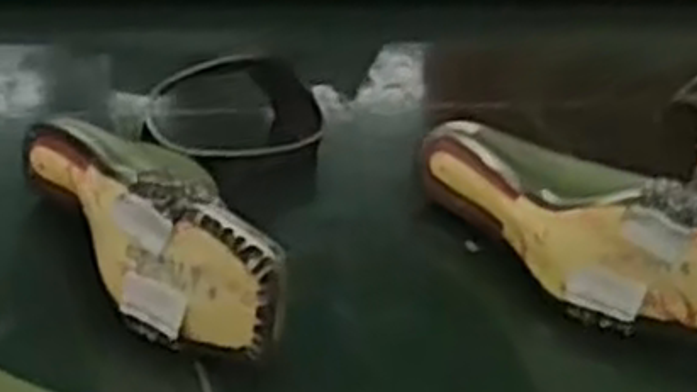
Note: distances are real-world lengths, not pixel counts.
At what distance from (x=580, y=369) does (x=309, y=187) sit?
8.54 inches

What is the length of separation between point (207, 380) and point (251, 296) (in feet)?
0.172

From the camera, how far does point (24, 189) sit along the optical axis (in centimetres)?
73.5

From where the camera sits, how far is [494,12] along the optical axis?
1.510 meters

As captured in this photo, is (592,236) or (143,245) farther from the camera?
(592,236)

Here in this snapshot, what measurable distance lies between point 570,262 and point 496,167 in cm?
8.1

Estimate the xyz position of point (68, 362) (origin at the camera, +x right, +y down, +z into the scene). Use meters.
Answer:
(-0.143, 0.085, 0.619)

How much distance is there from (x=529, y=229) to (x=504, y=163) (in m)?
0.053

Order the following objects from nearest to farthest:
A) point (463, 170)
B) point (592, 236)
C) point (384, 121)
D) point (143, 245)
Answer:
point (143, 245), point (592, 236), point (463, 170), point (384, 121)

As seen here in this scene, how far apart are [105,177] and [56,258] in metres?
0.089

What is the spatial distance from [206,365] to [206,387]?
1.7cm

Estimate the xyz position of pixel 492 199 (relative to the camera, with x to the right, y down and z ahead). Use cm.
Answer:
(8.3, 0.2, 73.4)

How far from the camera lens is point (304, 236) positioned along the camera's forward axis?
781 mm

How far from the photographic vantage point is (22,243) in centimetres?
69.9

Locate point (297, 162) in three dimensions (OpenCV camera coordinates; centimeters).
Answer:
(-3.6, -2.4, 86.7)

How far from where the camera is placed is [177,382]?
604 mm

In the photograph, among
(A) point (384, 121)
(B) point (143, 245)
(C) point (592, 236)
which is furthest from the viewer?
(A) point (384, 121)

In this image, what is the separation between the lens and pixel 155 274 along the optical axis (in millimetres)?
602

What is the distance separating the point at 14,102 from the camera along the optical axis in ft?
2.726

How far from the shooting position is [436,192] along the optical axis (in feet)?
2.530

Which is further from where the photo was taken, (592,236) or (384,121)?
(384,121)

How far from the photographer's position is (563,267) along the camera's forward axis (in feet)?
2.275
